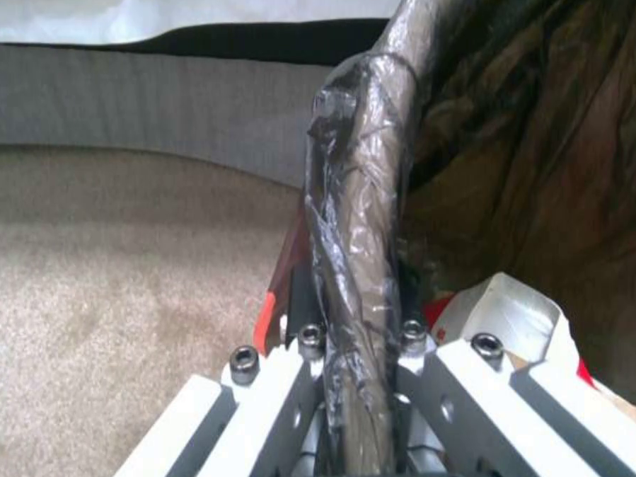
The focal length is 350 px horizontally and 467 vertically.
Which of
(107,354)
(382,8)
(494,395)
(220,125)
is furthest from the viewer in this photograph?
(220,125)

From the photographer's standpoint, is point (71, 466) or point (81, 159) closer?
point (71, 466)

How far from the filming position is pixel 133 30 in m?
0.302

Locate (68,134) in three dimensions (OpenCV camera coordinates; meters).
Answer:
(-0.413, -0.130, 0.558)

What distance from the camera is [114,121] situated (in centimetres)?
55.3

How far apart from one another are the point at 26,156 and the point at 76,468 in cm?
40.5

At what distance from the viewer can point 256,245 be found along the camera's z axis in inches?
20.18

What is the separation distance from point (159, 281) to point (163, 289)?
12mm

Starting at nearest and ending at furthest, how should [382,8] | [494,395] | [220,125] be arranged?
[494,395]
[382,8]
[220,125]

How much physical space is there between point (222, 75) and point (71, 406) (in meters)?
0.362

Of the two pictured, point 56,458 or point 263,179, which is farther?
point 263,179

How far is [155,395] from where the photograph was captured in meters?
0.395

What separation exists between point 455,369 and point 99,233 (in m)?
0.543

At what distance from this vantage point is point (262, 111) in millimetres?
502

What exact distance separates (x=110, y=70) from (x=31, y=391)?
34.2 cm

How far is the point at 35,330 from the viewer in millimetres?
413

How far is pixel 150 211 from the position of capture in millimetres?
525

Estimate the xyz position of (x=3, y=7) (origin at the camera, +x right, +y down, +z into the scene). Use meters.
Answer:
(-0.281, -0.155, 0.301)

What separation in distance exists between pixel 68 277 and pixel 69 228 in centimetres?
6.8

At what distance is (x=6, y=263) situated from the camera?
445 millimetres

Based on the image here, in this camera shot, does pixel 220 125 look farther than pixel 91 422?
Yes

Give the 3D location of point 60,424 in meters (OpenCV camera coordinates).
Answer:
(-0.285, 0.154, 0.371)

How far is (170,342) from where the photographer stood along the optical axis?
42.8 cm
